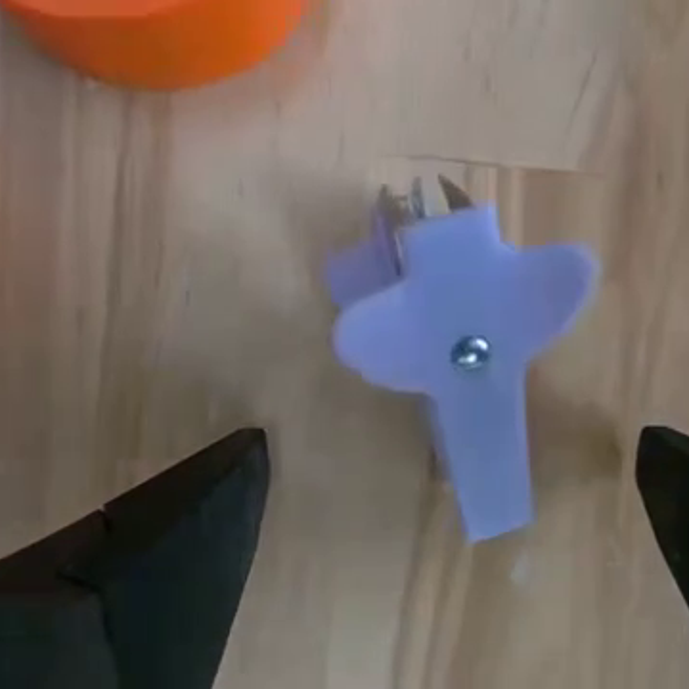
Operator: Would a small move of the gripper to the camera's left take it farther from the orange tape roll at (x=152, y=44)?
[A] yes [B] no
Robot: B
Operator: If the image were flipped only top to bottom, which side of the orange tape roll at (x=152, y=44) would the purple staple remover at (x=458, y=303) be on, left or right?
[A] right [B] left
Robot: A
